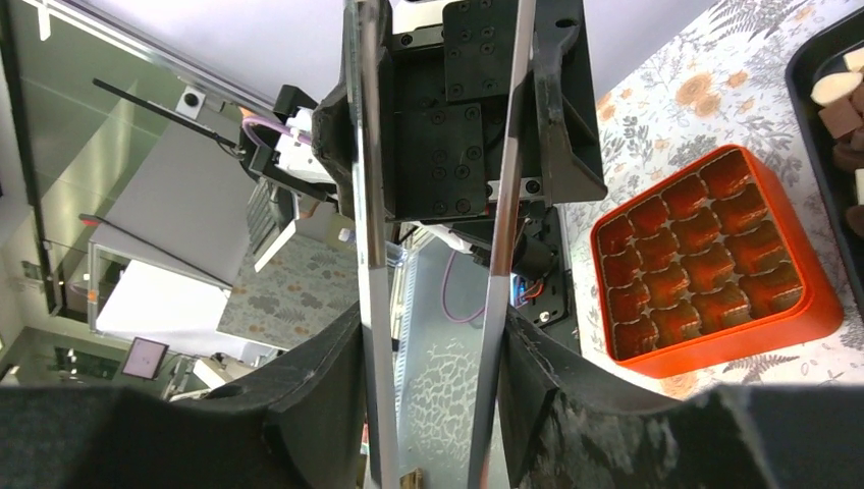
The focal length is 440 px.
State the distance between the gripper fingertips and the orange box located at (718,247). Report lengths in millimeters. Tell me briefly. -> That's about 369 millimeters.
Check: the chocolate located at (841,119) lies to the left of the end effector? (yes/no) -> no
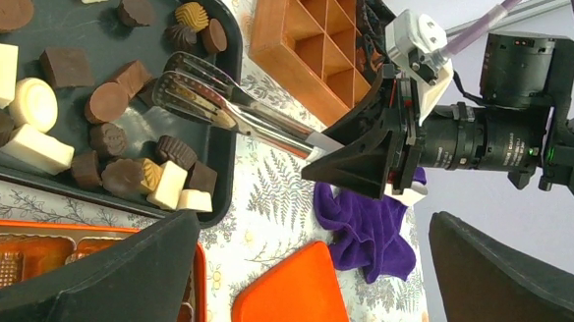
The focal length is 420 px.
State the distance between the gripper fingertips and the black tray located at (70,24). Report lengths in millimeters. Tell me briefly. -> That's about 277 millimeters.
Check: the fern-printed table covering lies to the left of the end effector? (yes/no) -> yes
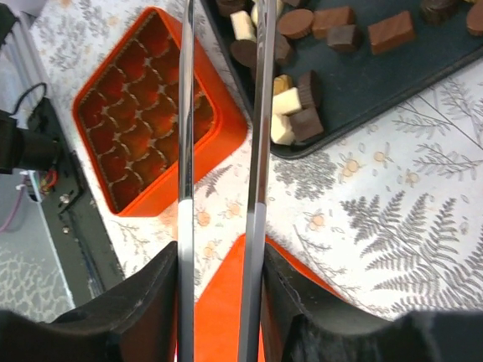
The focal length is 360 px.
State the distance between the gripper fingertips and the chocolate located at (392,33). Report lengths in millimeters. Tell me briefly. -> That's about 266 millimeters.
Check: the orange box located at (126,102) lies to the left of the end effector? (yes/no) -> yes
